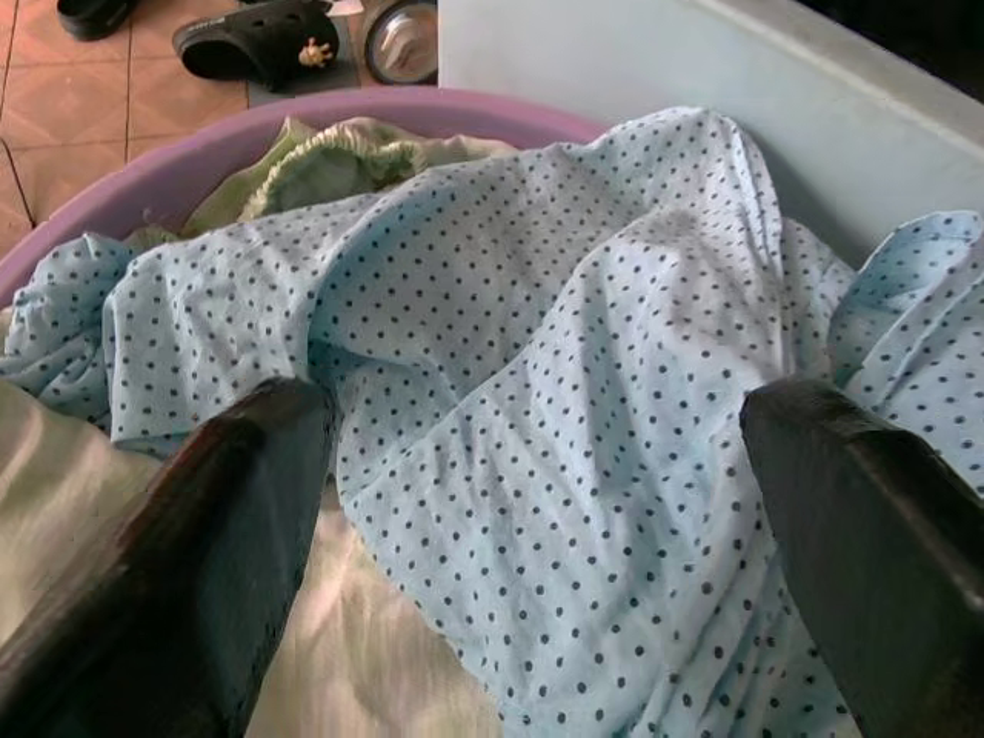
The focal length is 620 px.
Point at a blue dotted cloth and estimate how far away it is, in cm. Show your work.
Position in the image: (585, 386)
Edges: (491, 160), (491, 694)
Span in the image = 694 − 160 = 534 px
True span ≈ 15.1 cm
Depth = focal length × true span ÷ span in the image = 620 × 15.1 ÷ 534 = 17.5 cm
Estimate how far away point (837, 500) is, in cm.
7.6
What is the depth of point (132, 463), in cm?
16.0
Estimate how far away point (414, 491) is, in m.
0.158
